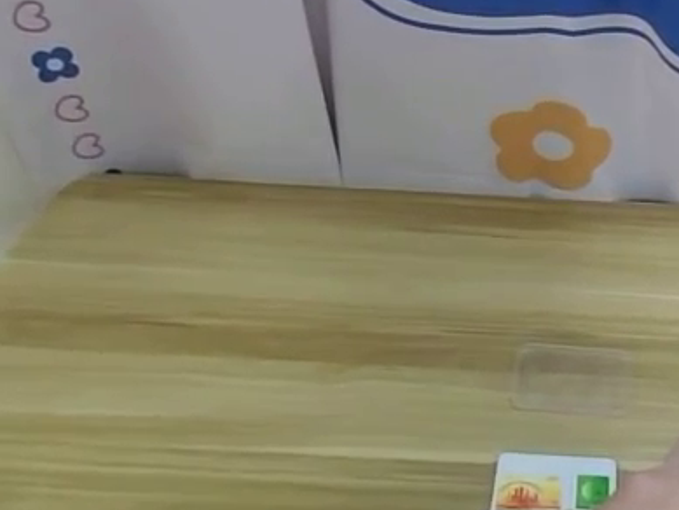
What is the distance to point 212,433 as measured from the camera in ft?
1.970

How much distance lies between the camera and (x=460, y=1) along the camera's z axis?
1.977 ft

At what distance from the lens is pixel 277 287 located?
0.678 m

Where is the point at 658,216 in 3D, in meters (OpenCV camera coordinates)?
(0.270, -0.037, 0.693)

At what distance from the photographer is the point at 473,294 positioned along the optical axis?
0.645 m

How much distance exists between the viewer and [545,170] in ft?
2.345

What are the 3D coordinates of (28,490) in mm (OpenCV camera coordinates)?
(-180, 159, 595)

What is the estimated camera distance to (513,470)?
53.0 cm

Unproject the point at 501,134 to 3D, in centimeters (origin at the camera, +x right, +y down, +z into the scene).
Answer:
(12.9, -11.1, 68.8)

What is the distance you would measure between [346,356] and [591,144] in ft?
0.907

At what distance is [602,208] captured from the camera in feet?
2.287

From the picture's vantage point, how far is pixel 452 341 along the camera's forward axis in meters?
0.619

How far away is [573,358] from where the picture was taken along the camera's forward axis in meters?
0.591
